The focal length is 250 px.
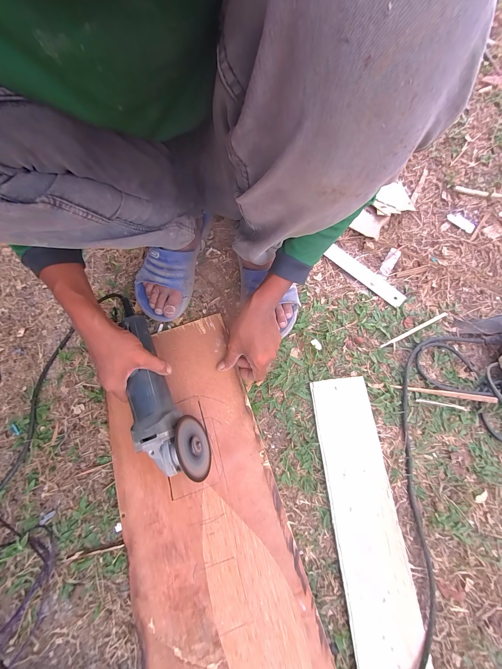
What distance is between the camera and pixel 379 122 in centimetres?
11.6

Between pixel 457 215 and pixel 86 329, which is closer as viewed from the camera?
pixel 86 329

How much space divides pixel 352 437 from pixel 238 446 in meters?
0.196

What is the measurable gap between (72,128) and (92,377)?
0.401 m

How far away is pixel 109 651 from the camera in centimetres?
35.5

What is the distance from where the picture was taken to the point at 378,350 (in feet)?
1.632

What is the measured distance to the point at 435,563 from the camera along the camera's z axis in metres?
0.384

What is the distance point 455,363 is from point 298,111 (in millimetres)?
536

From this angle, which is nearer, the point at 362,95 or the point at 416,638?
the point at 362,95

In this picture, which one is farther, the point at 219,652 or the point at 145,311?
the point at 145,311

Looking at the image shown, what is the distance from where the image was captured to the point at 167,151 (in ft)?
1.084

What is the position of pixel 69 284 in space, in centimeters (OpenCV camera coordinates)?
(-25.5, -7.0, 35.7)

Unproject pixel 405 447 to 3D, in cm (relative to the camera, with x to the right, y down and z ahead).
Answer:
(26.3, 19.2, 43.1)

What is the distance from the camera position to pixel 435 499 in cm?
40.8

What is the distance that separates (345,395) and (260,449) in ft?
0.590

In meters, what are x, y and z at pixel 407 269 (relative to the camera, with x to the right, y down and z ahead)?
(0.346, -0.144, 0.563)

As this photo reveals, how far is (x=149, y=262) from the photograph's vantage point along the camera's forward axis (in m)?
0.513

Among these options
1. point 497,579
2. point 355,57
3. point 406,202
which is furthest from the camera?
point 406,202

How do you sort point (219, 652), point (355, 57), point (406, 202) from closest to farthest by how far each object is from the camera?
point (355, 57) → point (219, 652) → point (406, 202)

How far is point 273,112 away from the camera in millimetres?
133

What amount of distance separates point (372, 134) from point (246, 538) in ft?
1.601

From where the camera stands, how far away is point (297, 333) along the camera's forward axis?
513 mm

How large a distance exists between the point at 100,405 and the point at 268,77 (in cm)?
52.3
